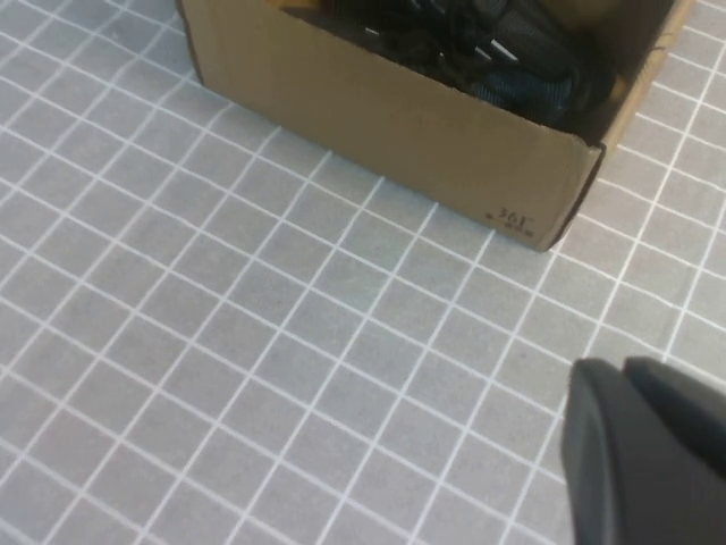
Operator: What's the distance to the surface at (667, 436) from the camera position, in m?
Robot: Looks like 0.088 m.
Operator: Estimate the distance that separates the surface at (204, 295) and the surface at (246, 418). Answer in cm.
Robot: It comes to 9.8 cm.
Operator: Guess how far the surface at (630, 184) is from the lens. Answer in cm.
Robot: 54.2 cm from the camera.
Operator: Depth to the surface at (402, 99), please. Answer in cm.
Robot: 45.0 cm or so.
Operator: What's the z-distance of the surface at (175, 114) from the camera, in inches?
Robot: I'd say 22.4 in.
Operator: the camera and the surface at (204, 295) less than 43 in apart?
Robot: Yes
